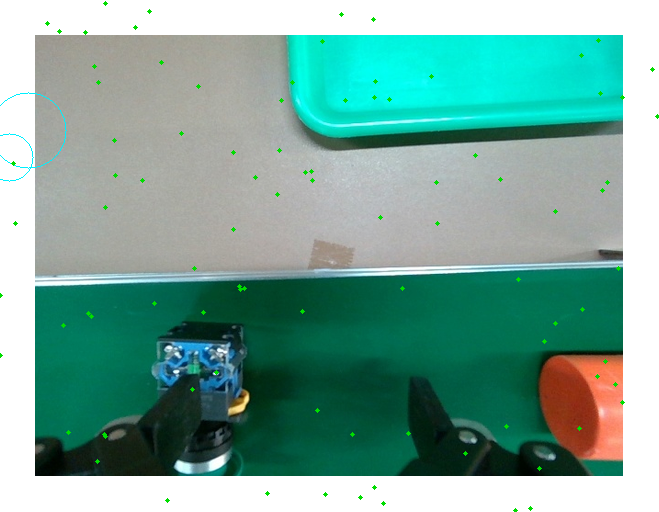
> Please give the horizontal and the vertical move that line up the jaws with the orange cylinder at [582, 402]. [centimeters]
12.5 cm right, 0.7 cm down
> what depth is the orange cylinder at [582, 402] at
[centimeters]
16.1 cm
